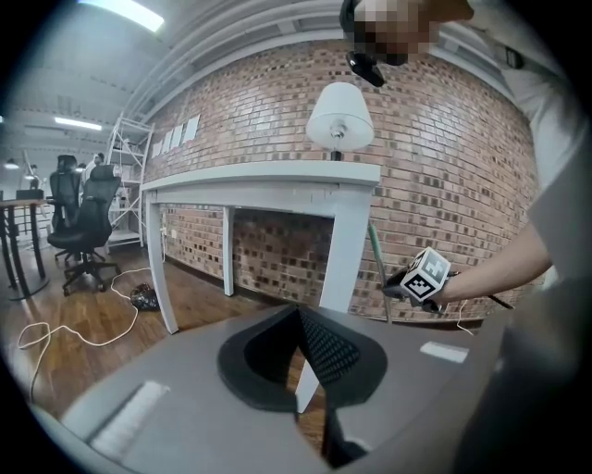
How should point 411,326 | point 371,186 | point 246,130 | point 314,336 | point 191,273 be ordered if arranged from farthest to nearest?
point 191,273, point 246,130, point 411,326, point 371,186, point 314,336

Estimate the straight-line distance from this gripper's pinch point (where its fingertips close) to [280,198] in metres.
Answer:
0.174

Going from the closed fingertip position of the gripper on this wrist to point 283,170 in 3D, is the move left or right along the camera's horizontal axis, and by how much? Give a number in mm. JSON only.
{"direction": "left", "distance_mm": 25}

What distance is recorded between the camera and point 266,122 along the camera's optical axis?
821 millimetres

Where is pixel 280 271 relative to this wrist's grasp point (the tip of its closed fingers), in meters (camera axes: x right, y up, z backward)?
(-0.104, -0.183, -0.808)

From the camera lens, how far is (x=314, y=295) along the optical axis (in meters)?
0.874

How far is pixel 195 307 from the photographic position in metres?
0.782

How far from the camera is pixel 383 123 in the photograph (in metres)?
0.625

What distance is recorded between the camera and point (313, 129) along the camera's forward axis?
380mm

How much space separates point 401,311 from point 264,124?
62.66 inches

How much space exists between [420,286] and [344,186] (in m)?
0.251

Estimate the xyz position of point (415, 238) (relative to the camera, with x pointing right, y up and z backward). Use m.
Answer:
(0.701, -0.011, -0.662)

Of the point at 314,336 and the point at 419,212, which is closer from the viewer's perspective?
the point at 314,336

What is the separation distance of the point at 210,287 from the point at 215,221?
57.2cm

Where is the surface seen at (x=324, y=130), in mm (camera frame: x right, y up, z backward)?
(94, 343, -380)

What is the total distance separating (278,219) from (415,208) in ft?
2.718

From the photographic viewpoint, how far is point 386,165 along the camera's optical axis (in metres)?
0.664

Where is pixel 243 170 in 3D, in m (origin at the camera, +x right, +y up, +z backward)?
(-0.086, 0.111, -0.215)

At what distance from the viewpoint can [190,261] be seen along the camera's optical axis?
3.910 ft

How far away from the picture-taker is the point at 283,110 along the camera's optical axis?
778 millimetres

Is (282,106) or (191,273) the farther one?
(191,273)

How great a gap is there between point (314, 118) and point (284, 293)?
3.155 ft

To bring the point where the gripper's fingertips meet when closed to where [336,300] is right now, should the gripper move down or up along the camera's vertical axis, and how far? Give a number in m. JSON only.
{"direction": "down", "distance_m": 0.057}

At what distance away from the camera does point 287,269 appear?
0.903 meters

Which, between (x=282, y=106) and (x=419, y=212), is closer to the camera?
(x=419, y=212)

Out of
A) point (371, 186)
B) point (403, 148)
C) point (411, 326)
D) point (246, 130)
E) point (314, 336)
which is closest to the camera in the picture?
point (314, 336)

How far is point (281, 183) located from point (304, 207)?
59 millimetres
